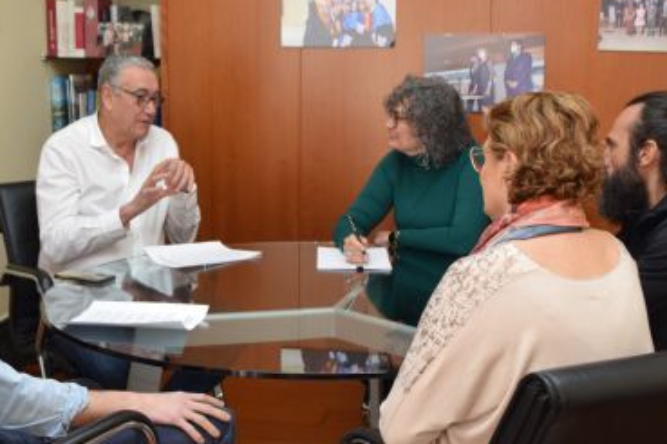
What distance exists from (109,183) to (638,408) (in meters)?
2.36

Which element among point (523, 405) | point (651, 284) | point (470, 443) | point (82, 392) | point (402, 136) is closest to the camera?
point (523, 405)

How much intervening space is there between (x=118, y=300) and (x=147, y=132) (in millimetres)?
1076

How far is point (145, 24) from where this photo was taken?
14.7 feet

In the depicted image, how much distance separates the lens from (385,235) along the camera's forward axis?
10.9ft

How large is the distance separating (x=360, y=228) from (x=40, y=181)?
3.57ft

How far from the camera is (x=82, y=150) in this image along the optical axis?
3312mm

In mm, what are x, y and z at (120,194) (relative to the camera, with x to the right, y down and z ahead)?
(-736, -96, 3380)

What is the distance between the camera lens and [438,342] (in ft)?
5.14

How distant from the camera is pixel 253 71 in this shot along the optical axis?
413cm

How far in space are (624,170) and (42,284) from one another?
1.71 metres

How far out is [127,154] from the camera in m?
3.42

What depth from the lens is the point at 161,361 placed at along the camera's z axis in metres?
2.01

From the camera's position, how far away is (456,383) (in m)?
1.55

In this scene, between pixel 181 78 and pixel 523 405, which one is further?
pixel 181 78

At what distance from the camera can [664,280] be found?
227cm

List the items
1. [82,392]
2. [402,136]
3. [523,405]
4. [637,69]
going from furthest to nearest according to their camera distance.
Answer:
[637,69], [402,136], [82,392], [523,405]

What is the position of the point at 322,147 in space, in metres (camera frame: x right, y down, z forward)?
(-0.05, -0.32, 4.16)

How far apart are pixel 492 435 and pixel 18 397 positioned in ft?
2.88

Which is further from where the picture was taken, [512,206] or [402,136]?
[402,136]

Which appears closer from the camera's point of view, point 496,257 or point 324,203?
point 496,257

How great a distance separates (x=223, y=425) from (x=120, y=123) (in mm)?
1536

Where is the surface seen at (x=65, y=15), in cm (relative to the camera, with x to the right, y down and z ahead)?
(-121, -94, 446)
